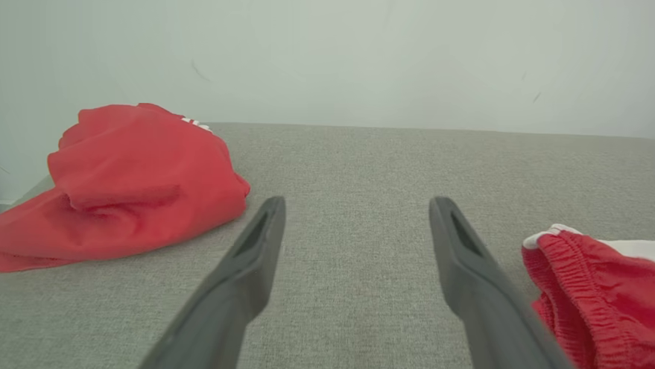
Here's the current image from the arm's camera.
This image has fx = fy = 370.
which one closer to camera, the surface at column 633, row 118 or the waistband @ column 577, row 285?
[A] the waistband @ column 577, row 285
[B] the surface at column 633, row 118
A
Estimate the camera's range to the surface at column 191, row 180.
[A] 25 cm
[B] 12 cm
[C] 54 cm
A
Between the surface at column 268, row 363 and the surface at column 326, row 12, which is at greater depth?
[A] the surface at column 326, row 12
[B] the surface at column 268, row 363
A
In terms of depth, which comes first from the camera: the surface at column 393, row 267 or the surface at column 487, row 186?
[A] the surface at column 393, row 267
[B] the surface at column 487, row 186
A
what is distance of the surface at column 606, row 98 to the camera
[A] 97 cm
[B] 56 cm
B
